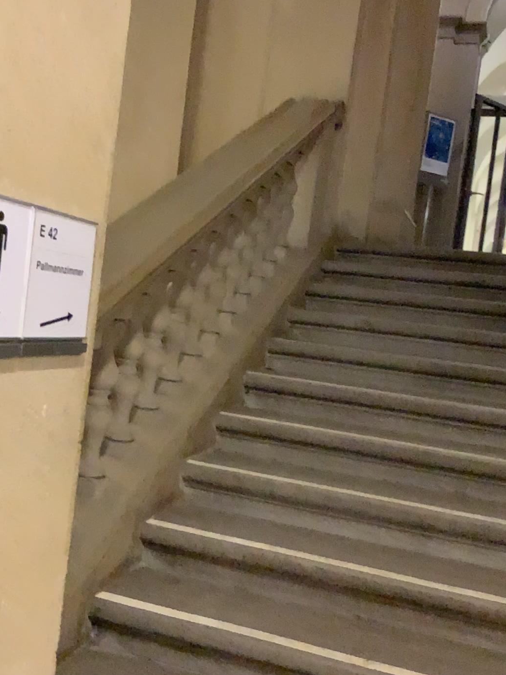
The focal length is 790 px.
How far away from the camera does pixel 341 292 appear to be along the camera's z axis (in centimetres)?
451

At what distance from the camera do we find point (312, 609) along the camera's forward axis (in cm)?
244

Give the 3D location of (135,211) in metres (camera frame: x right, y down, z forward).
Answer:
(-0.44, -0.47, 2.97)

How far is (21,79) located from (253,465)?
210 centimetres

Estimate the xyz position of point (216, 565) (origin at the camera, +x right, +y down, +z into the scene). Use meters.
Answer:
(-0.12, 0.76, 2.63)

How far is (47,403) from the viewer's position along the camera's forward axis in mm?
1371

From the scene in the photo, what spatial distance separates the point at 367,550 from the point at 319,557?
187 mm

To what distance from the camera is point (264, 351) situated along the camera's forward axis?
391 cm

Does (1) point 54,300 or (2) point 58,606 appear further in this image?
(2) point 58,606

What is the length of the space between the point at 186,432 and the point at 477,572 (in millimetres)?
1185

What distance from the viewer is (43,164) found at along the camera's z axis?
1.26m

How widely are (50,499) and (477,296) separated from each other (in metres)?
3.30

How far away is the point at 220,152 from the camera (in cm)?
378

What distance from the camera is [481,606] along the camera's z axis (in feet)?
7.83

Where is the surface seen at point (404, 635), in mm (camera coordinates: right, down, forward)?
(447, 880, 2331)

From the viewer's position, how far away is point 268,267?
4.18 metres

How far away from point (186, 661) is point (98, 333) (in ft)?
3.45

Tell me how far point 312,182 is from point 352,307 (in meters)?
1.03

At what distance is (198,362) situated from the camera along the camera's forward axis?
11.2 ft
